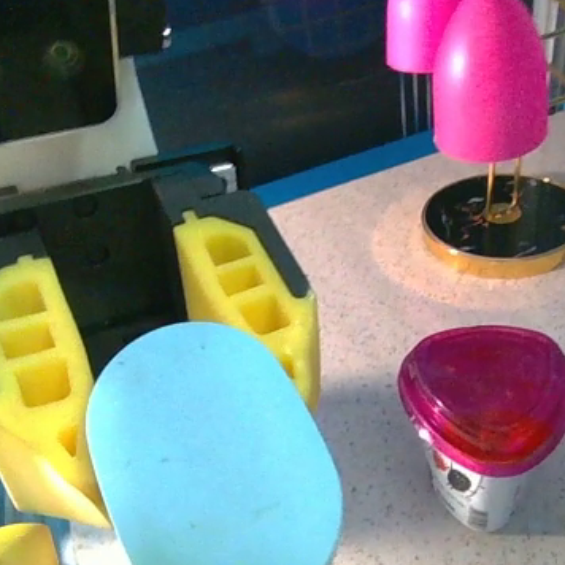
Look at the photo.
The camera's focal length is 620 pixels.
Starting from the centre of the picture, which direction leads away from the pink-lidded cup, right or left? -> Left
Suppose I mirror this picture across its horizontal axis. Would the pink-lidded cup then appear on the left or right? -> Right
